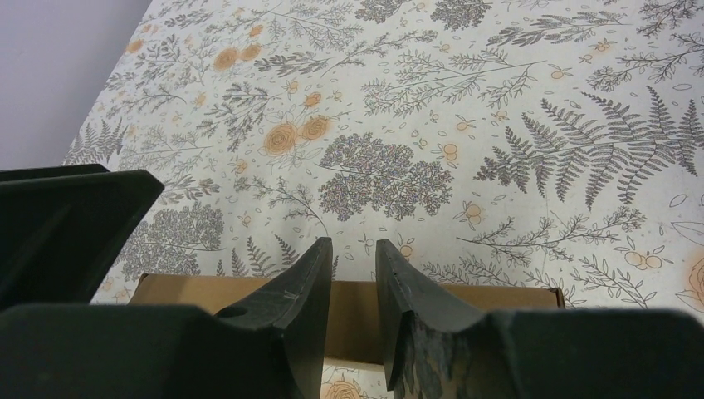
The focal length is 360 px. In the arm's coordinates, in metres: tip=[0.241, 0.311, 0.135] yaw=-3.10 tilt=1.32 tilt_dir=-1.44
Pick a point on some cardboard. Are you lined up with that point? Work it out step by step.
Cardboard: at (353, 340)
Spot straight below the gripper: (418, 301)
Error right in the picture ≈ -0.005 m
Error up in the picture ≈ -0.035 m
Picture right, in the arm's axes = (cos(yaw), sin(yaw)) = (cos(-3.10), sin(-3.10)) = (-0.999, -0.042)
Picture up, in the arm's axes = (-sin(yaw), cos(yaw)) = (0.042, -0.999)
Move = error right × picture right + error up × picture up = -0.005 × (-0.999, -0.042) + (-0.035) × (0.042, -0.999) = (0.004, 0.035) m
New position = tip + move = (0.241, 0.311) + (0.004, 0.035) = (0.245, 0.346) m
Distance to move = √(0.004² + 0.035²) = 0.035 m
Lined up (within 0.02 m)? 0.035 ≥ 0.02, so no
